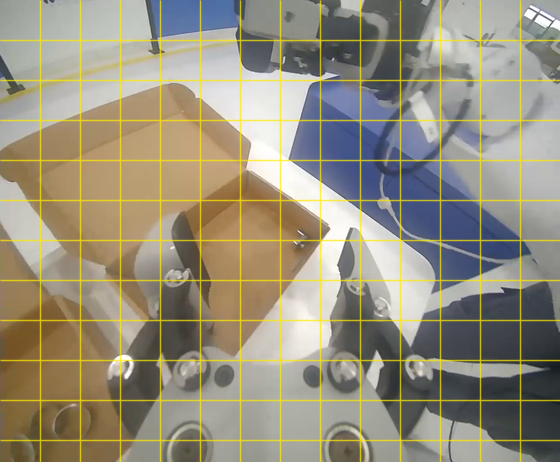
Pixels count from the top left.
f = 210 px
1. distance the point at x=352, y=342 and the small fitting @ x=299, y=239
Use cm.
36.6 cm
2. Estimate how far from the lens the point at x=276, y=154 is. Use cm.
59.4 cm
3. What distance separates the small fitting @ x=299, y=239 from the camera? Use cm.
43.6 cm
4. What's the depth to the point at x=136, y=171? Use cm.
37.4 cm
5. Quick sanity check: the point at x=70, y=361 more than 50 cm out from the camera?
no
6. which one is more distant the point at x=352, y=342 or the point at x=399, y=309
the point at x=399, y=309
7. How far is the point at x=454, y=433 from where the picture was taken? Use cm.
82.5 cm
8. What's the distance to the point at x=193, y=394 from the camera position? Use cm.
5.5 cm
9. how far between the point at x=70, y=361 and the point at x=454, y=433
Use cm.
144.3 cm
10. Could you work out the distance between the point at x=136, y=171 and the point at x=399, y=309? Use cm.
57.3 cm
